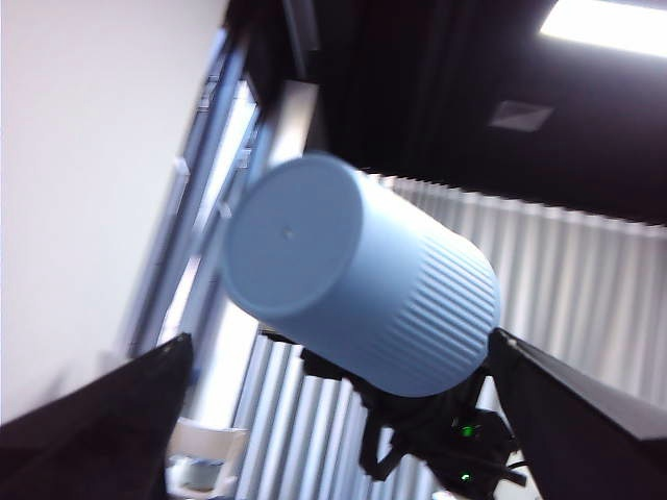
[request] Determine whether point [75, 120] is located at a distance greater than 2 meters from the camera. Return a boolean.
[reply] false
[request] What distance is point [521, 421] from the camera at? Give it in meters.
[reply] 0.114 meters
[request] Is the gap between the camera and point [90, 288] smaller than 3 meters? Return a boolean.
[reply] true
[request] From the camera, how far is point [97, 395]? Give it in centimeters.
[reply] 9.4 centimeters
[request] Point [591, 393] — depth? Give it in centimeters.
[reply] 9.3 centimeters
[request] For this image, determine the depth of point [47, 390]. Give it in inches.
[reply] 42.1 inches
